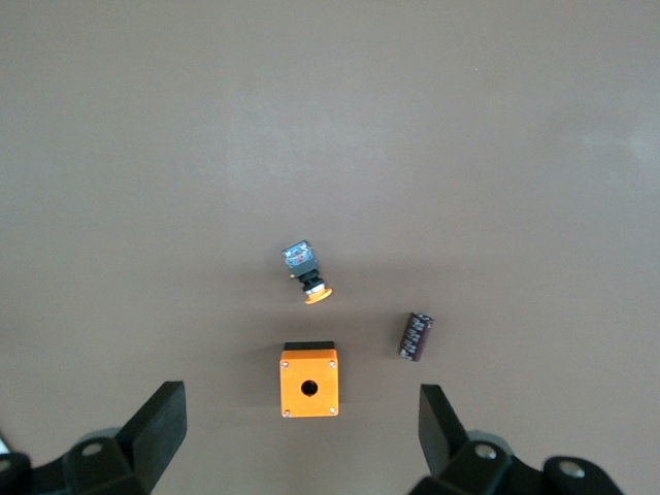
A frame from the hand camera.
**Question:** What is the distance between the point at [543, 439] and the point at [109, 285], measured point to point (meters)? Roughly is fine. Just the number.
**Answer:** 0.67

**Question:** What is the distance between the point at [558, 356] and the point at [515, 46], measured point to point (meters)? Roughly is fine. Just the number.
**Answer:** 0.44

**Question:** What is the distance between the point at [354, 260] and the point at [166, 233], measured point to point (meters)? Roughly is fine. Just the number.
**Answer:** 0.25

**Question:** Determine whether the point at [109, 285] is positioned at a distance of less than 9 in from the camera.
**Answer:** nope

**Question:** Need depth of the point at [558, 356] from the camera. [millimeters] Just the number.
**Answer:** 581

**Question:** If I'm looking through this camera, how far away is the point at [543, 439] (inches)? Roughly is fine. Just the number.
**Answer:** 24

